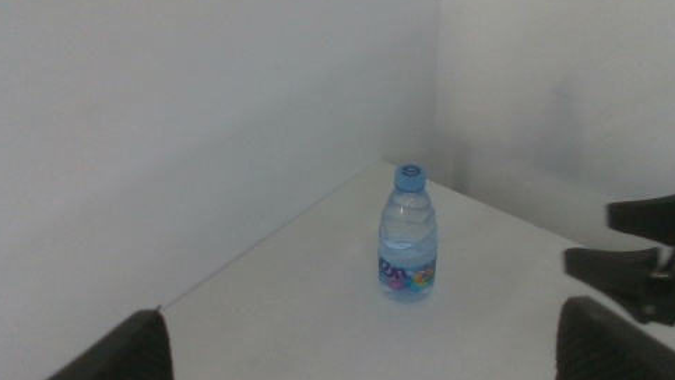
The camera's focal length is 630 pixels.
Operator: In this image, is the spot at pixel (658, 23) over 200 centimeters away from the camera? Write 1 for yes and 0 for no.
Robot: 0
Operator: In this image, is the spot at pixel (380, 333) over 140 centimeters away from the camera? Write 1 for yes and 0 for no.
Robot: 0
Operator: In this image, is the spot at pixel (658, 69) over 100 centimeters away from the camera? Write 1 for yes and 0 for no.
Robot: 0
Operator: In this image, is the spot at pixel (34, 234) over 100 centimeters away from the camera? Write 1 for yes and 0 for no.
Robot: 0
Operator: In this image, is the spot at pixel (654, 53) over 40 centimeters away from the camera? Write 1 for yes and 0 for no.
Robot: 1
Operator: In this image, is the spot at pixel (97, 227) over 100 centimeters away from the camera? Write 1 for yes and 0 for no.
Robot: 0
